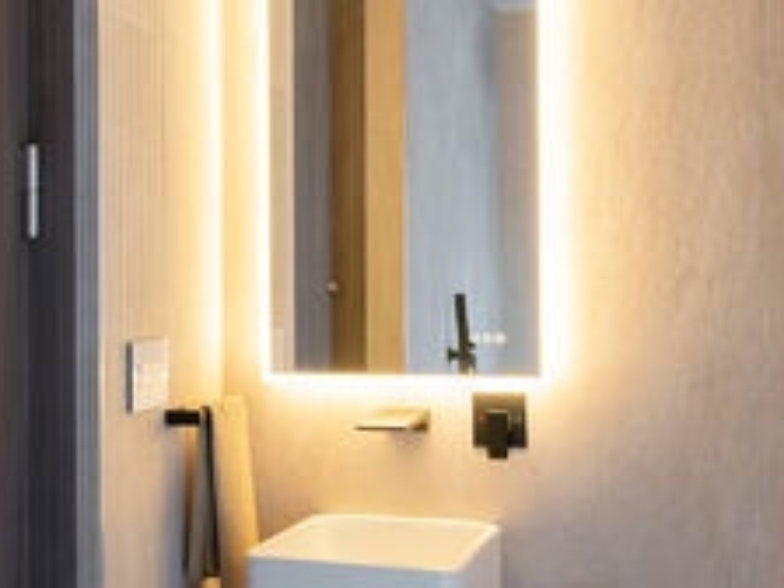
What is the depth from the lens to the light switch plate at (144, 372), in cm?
201.2
